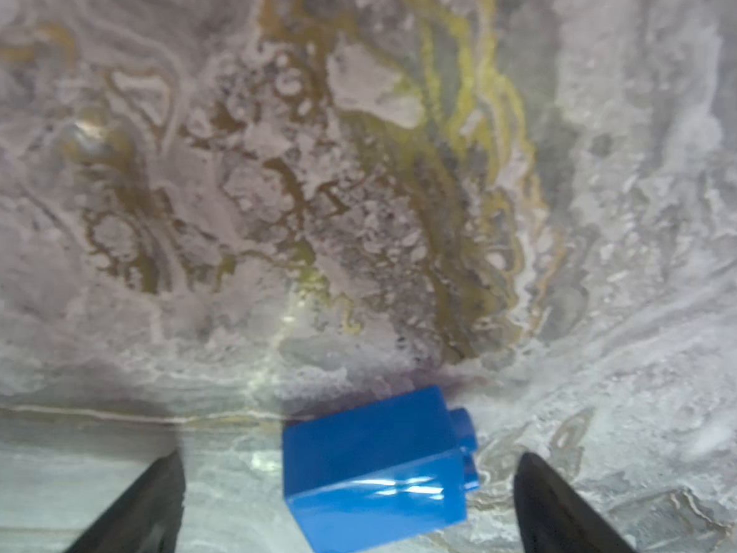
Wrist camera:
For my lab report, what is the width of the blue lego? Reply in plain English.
Measured across, the blue lego comes to 4.3 cm.
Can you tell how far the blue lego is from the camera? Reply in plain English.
Looking through the camera, the blue lego is about 8.8 cm away.
